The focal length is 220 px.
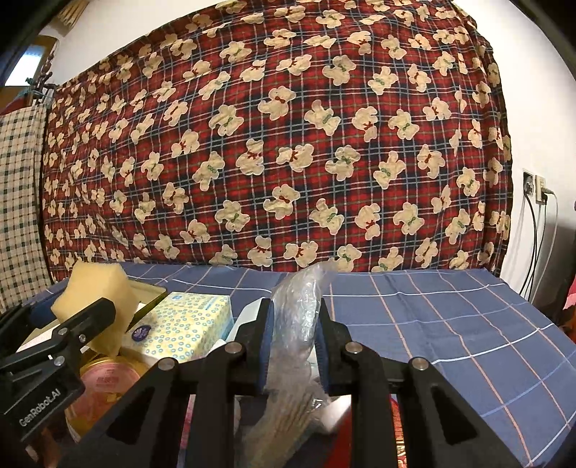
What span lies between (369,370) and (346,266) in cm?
43.3

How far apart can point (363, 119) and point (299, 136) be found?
13.9cm

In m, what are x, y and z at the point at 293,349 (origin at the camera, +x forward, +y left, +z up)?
(0.094, -0.001, -0.047)

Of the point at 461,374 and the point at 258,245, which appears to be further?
the point at 258,245

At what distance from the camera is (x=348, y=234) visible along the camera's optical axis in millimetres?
464

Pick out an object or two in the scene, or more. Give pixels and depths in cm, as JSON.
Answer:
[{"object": "bag", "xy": [300, 317], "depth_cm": 9.7}, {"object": "tissue pack", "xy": [183, 324], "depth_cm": 20.1}, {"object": "blue cloth", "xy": [450, 324], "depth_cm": 25.6}]

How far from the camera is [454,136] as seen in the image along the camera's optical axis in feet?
1.158

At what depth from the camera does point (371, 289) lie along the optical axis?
1.291 feet

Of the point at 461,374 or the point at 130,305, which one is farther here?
the point at 461,374

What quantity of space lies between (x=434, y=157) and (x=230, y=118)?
44.6 cm

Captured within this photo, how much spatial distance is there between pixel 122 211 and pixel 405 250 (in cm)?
72.3

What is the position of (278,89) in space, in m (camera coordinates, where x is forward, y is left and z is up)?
(0.360, 0.024, 0.318)

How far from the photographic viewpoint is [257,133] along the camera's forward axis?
39.5cm

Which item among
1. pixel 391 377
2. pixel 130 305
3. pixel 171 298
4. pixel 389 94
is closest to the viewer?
pixel 391 377

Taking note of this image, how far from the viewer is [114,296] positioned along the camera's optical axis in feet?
0.376

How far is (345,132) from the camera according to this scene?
0.390 metres

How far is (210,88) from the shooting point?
374 mm

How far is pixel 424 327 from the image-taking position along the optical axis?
10.32 inches
